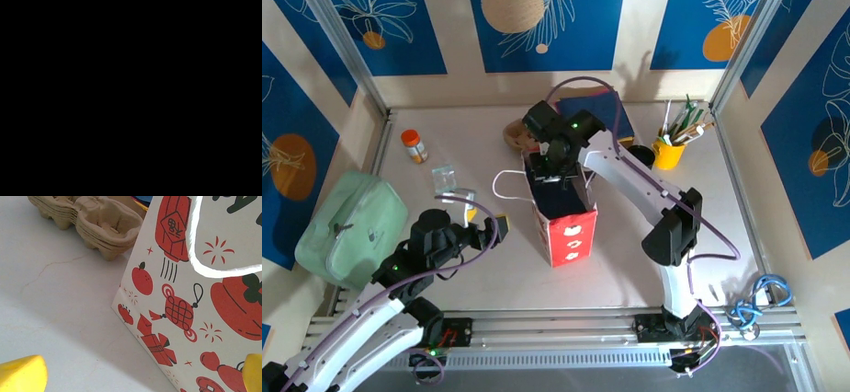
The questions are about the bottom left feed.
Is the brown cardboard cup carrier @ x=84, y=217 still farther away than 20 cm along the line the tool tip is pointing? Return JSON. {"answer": true}
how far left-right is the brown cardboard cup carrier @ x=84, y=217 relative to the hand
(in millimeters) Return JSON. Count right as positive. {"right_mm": -97}
